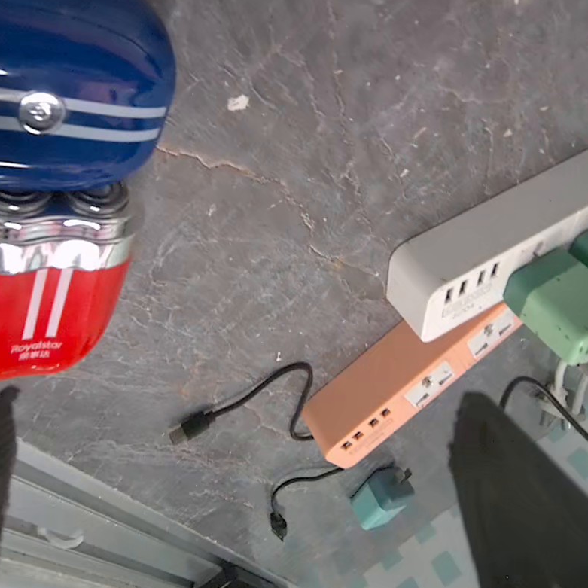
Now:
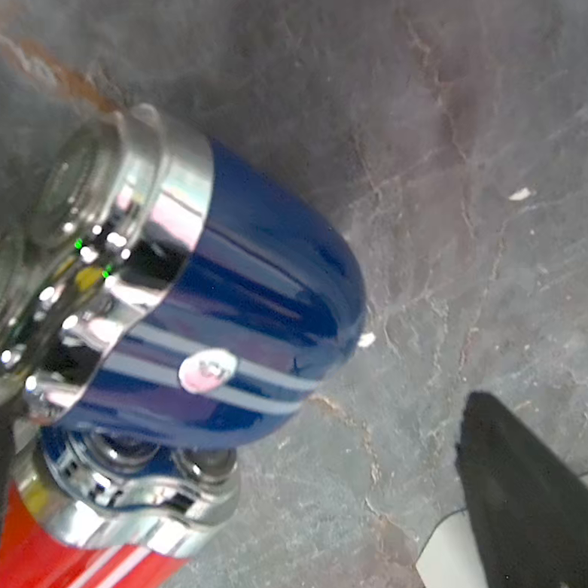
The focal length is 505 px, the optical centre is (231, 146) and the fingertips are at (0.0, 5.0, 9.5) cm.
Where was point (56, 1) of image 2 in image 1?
out of view
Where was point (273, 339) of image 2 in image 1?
[87, 77]
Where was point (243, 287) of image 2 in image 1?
[34, 41]
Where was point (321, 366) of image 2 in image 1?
[154, 97]
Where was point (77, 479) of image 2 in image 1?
out of view
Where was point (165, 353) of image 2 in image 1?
out of view
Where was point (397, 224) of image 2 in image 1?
out of view
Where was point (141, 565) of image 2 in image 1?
[75, 281]
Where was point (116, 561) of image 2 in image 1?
[52, 281]
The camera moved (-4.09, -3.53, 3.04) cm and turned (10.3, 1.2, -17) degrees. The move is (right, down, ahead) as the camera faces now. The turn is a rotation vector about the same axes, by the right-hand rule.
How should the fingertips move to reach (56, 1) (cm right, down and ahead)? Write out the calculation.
Same point in image 1: out of view, so can't triangulate
Depth by eye ≈ 8.3 cm
Right of the camera ≈ -2.9 cm
Down from the camera ≈ -2.2 cm
From the fingertips = (right, down, depth) - fingertips = (-2.9, -2.2, 8.3) - (0.0, 5.0, 9.5) = (-2.9, -7.2, -1.2) cm
Would closing now pinch that exact spot? no
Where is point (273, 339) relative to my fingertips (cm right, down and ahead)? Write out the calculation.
Same point in image 1: (87, 77)
Lens distortion: small, but non-square pixels can throw off triangulation
Depth by eye ≈ 8.4 cm
Right of the camera ≈ 0.7 cm
Down from the camera ≈ 3.0 cm
From the fingertips = (right, down, depth) - fingertips = (0.7, 3.0, 8.4) - (0.0, 5.0, 9.5) = (0.7, -2.0, -1.1) cm
Would closing now pinch that exact spot? no
